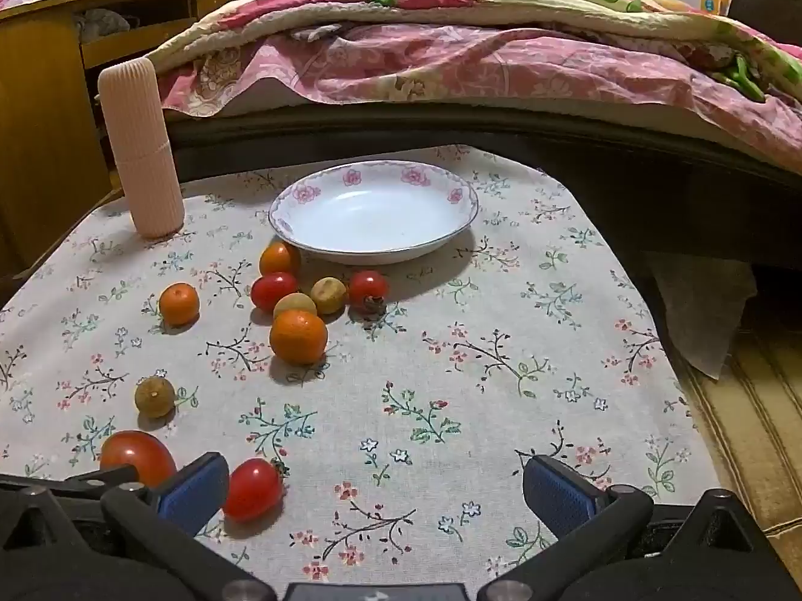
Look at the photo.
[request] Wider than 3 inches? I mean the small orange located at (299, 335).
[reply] no
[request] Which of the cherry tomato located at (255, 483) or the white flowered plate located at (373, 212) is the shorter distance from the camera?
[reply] the cherry tomato
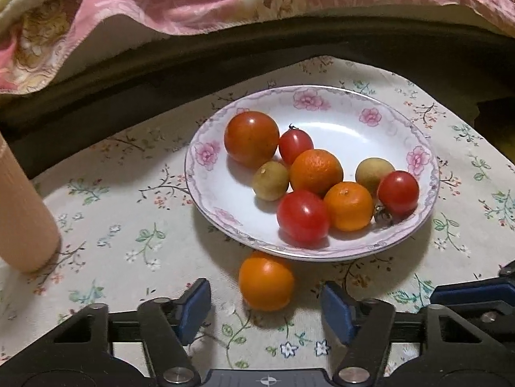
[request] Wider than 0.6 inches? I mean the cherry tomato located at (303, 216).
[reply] yes
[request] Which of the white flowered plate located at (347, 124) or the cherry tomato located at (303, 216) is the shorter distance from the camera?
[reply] the cherry tomato
